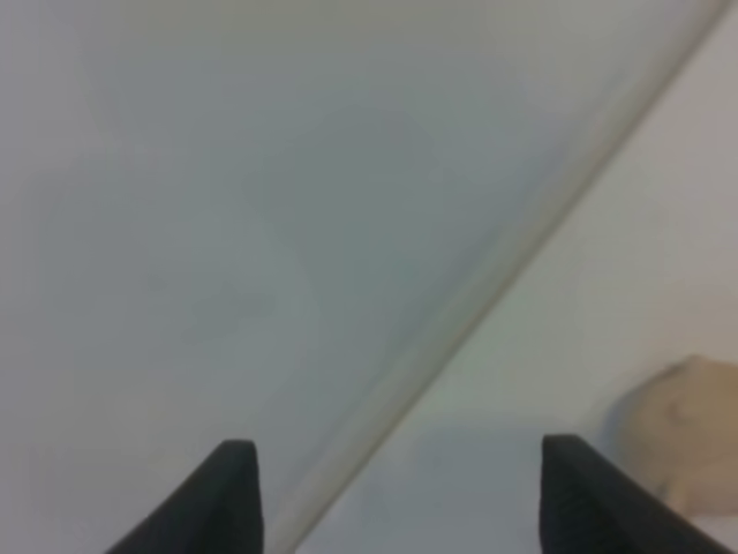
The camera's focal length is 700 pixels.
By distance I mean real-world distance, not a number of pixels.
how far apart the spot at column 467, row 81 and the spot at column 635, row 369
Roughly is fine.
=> 10 in
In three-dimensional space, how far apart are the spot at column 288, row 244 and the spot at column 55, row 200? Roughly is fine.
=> 7 in
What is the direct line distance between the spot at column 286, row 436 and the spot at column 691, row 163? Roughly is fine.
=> 15 in
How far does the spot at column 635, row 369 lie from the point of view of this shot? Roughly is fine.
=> 20 in
